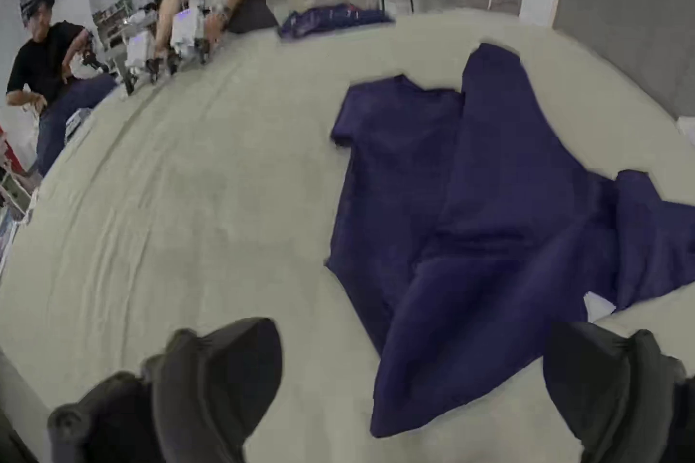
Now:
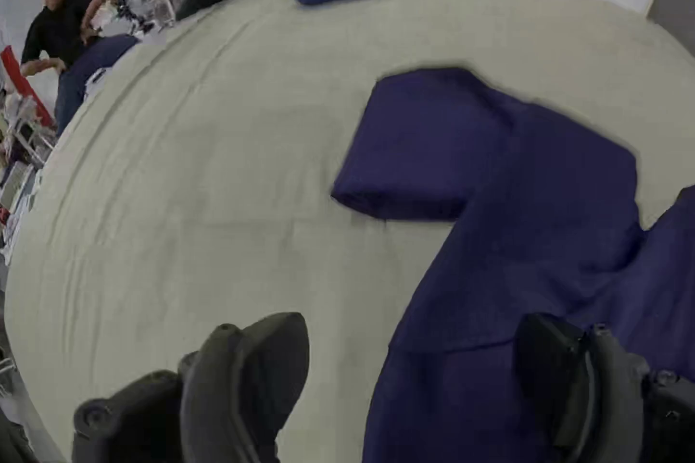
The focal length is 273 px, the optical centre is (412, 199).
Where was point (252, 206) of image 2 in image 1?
[289, 153]
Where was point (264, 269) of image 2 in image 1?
[303, 176]
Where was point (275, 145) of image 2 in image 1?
[296, 126]
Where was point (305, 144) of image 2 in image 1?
[315, 124]
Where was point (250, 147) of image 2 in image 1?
[278, 129]
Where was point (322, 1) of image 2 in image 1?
[300, 48]
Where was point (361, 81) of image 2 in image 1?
[341, 93]
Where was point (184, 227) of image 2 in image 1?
[238, 171]
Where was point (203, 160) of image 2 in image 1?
[244, 139]
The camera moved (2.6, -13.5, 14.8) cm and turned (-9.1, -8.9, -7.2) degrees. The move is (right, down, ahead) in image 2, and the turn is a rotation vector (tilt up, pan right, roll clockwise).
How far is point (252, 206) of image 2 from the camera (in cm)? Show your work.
Same point in image 1: (289, 153)
Lens distortion: too large to triangulate
Depth: about 18.7 cm
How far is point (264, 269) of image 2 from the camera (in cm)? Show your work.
Same point in image 1: (303, 176)
Lens distortion: too large to triangulate
Depth: about 16.1 cm
